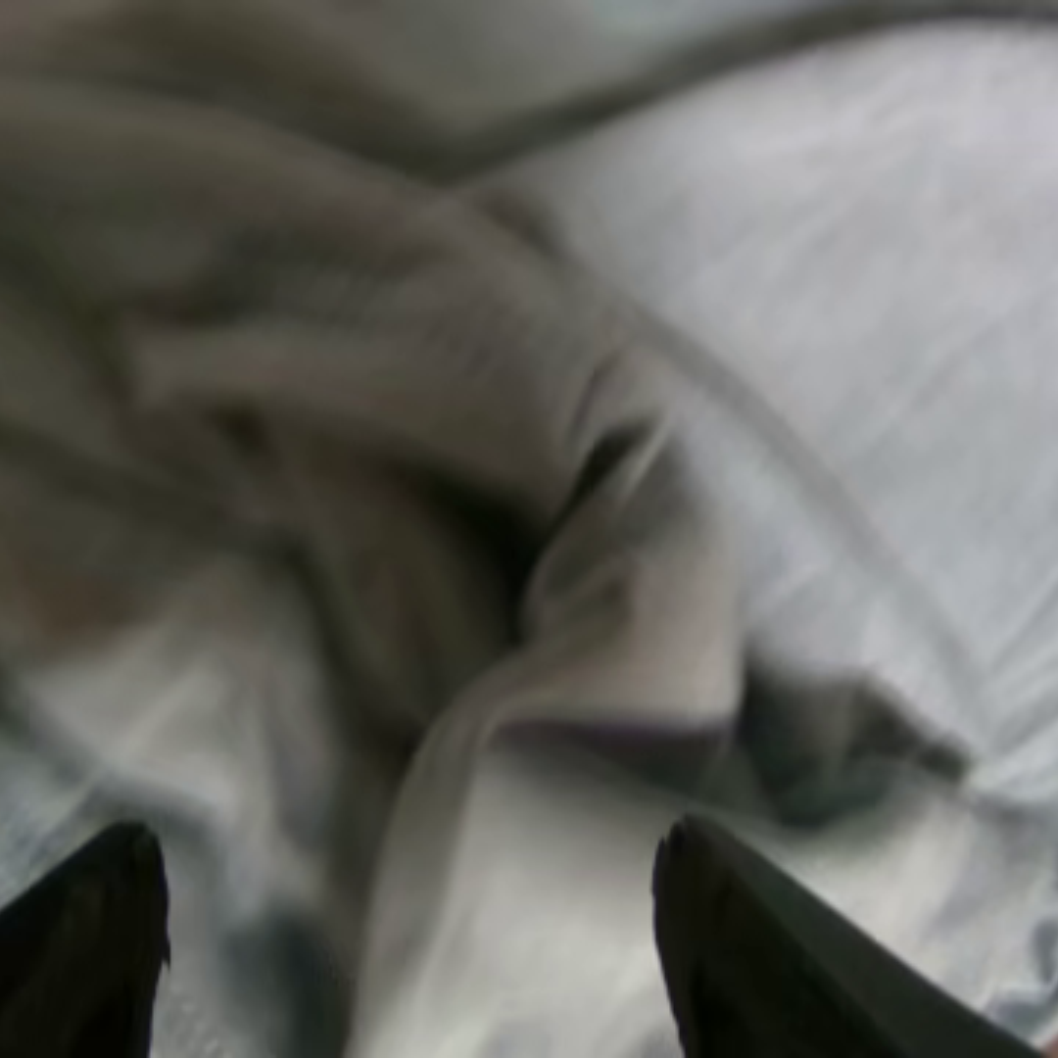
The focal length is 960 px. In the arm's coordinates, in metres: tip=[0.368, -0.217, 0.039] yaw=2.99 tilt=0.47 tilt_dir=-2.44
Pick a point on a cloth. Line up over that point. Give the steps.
Cloth: at (160, 489)
Going straight down, the gripper lands at: (313, 739)
Gap right in the image ≈ -0.020 m
Gap up in the image ≈ 0.035 m
Image right, in the arm's axes = (cos(yaw), sin(yaw)) = (cos(2.99), sin(2.99)) = (-0.989, 0.151)
Image up, in the arm's axes = (-sin(yaw), cos(yaw)) = (-0.151, -0.989)
Move = gap right × image right + gap up × image up = -0.020 × (-0.989, 0.151) + 0.035 × (-0.151, -0.989) = (0.014, -0.038) m
Target = tip + move = (0.368, -0.217) + (0.014, -0.038) = (0.382, -0.255) m
Length of the move = √(0.014² + (-0.038)²) = 0.040 m
Lined up before moving (within 0.02 m)? 0.040 ≥ 0.02, so no
